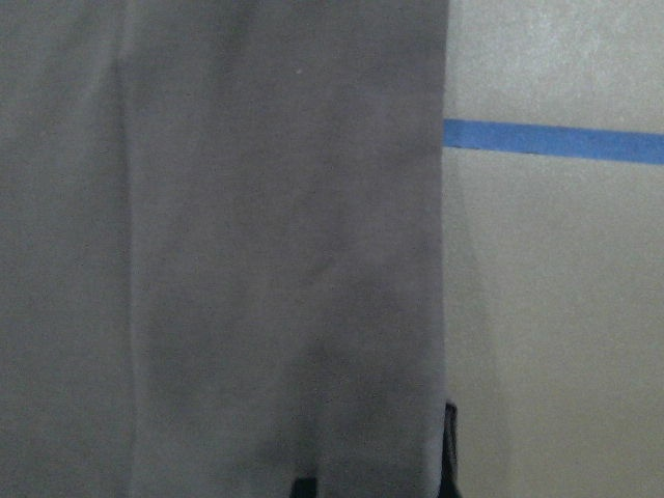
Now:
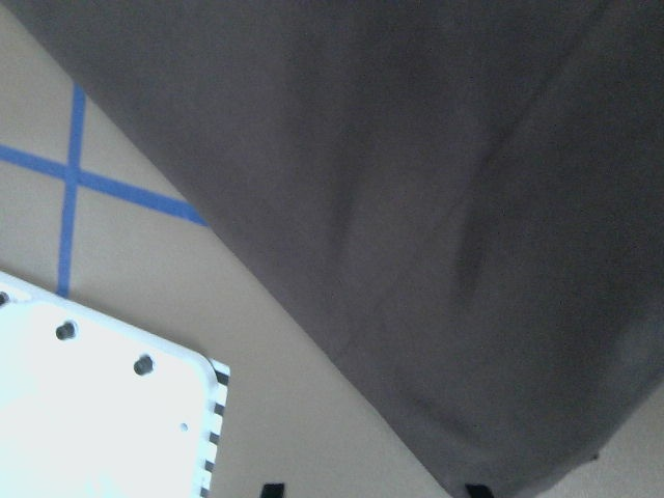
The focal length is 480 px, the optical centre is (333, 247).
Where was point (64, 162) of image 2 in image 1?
out of view
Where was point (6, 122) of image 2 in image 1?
out of view
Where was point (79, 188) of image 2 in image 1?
out of view
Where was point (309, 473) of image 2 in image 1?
out of view
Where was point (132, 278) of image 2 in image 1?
out of view
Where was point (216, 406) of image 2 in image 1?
out of view
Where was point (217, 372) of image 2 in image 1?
out of view
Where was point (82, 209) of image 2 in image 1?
out of view
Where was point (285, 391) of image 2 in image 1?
out of view
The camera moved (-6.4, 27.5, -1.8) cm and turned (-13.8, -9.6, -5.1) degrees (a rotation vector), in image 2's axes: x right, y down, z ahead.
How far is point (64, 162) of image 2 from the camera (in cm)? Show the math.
Same point in image 1: out of view, so can't triangulate
Depth ≈ 27.5 cm
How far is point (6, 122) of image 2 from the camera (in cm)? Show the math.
Same point in image 1: out of view, so can't triangulate
Depth ≈ 28.6 cm
